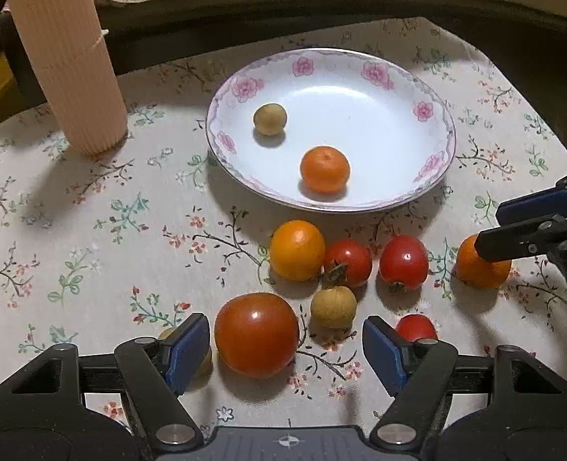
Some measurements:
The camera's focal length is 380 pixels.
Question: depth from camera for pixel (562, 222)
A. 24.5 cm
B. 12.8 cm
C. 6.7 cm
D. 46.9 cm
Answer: B

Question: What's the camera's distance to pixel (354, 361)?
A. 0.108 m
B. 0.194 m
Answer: B

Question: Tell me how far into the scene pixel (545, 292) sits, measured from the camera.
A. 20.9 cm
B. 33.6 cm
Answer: A

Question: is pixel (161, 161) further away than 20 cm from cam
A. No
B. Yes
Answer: B

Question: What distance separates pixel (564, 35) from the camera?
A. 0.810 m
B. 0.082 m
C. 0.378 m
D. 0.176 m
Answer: C

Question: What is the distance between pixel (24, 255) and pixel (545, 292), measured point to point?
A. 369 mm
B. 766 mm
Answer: A

